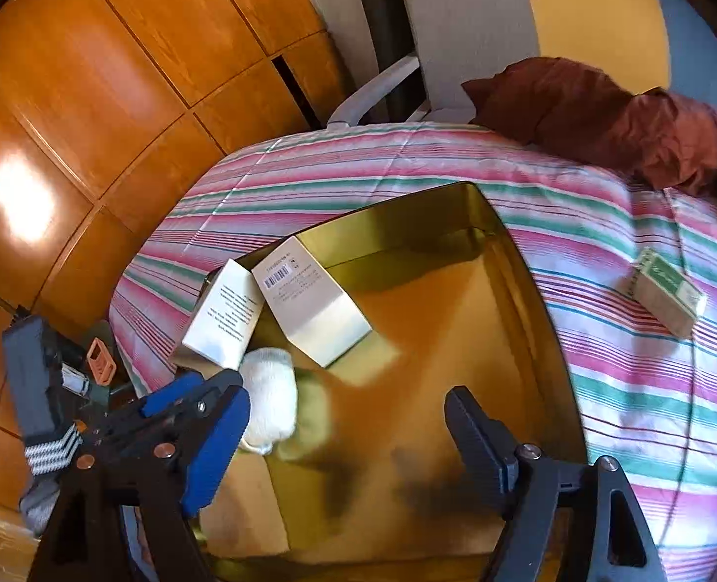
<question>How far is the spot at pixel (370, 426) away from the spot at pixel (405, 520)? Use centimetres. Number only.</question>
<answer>7.2</answer>
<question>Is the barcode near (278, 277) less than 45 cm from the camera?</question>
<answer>yes</answer>
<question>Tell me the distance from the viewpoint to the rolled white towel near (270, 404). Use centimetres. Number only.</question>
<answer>19.3</answer>
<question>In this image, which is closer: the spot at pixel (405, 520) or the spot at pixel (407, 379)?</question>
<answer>spot at pixel (405, 520)</answer>
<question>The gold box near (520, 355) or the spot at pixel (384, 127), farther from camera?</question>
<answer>spot at pixel (384, 127)</answer>
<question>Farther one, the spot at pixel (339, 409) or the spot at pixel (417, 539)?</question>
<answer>spot at pixel (339, 409)</answer>
